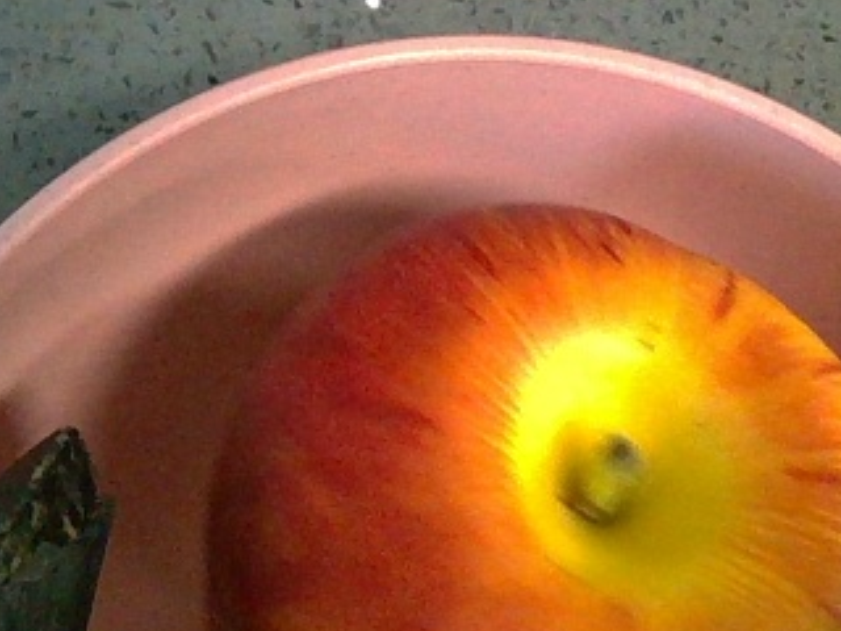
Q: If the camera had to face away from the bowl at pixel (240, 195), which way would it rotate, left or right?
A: right
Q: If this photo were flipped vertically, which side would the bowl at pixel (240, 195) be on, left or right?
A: left
